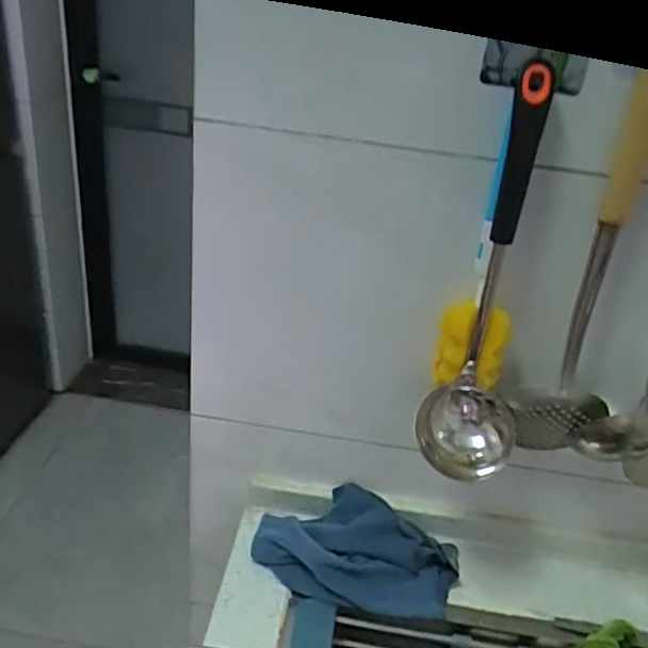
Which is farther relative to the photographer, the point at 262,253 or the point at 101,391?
the point at 101,391

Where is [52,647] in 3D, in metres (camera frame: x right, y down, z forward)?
(-0.572, 0.682, 1.387)

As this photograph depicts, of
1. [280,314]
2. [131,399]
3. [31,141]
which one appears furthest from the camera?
[131,399]

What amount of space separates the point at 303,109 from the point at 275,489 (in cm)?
39.4

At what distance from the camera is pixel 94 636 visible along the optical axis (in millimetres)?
1416

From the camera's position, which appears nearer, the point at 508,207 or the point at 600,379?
the point at 508,207

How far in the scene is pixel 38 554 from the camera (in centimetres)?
154.7

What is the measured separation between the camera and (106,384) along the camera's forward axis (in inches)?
87.49

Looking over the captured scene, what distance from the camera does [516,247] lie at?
1.718ft

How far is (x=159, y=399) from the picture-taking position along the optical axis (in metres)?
2.218

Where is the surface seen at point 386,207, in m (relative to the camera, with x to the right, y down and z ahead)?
(0.067, -0.126, 0.708)

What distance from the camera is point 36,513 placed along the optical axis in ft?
5.393

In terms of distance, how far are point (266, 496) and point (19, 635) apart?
1012mm

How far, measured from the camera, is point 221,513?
76.5 centimetres

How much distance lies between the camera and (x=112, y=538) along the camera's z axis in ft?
5.439

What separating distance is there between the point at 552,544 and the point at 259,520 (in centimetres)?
31.3

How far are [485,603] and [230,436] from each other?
0.309 metres

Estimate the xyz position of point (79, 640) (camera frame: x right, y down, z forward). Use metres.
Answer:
(-0.523, 0.676, 1.407)

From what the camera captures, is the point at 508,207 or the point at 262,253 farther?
the point at 262,253

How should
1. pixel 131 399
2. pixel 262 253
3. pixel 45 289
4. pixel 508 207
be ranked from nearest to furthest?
1. pixel 508 207
2. pixel 262 253
3. pixel 45 289
4. pixel 131 399

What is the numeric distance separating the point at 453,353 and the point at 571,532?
289 millimetres

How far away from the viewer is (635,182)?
1.642 feet

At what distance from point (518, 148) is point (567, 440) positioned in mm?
279
